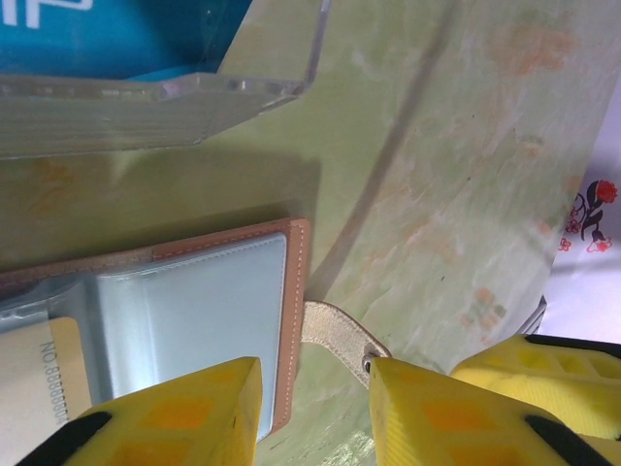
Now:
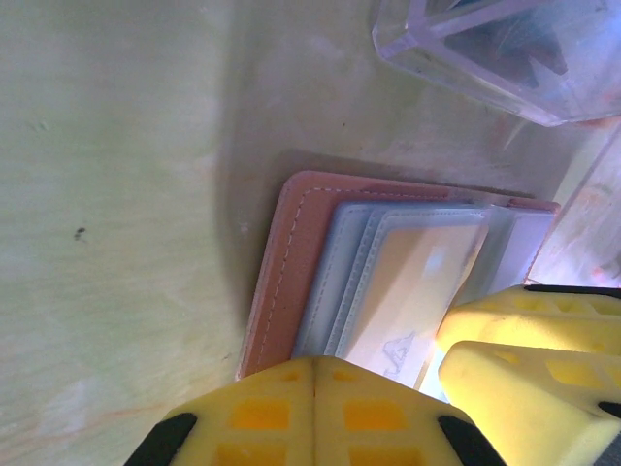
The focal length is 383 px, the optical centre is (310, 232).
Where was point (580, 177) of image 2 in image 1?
[364, 172]
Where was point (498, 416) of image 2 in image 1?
out of view
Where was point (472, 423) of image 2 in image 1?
on the gripper
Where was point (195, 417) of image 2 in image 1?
on the gripper
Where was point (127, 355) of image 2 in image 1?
out of view
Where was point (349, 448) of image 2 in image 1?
on the gripper
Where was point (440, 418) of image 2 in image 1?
on the gripper
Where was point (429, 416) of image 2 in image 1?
on the gripper
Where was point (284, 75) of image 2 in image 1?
out of view
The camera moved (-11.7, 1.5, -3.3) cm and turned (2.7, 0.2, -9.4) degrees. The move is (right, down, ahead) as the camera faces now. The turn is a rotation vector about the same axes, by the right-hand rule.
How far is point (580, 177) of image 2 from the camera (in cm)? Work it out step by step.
Match in image 1: (364, 172)
Lens distortion: small
Corrected for the turn = (364, 172) rotated by (-2.7, -0.2, 9.4) degrees = (370, 200)
Disparity in x = 370 - 580 = -210 px
Pixels from centre = 370 - 310 = 60 px
Depth = (focal length · move right - pixels from centre · move ahead) / disparity = (383 · (-11.7) - 60 · (-3.3)) / (-210) = (-4481.1 - (-198)) / (-210) = -4283.1 / (-210) = 20.4 cm
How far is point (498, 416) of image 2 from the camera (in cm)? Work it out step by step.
Match in image 1: out of view, so can't triangulate
Estimated depth ≈ 9.6 cm
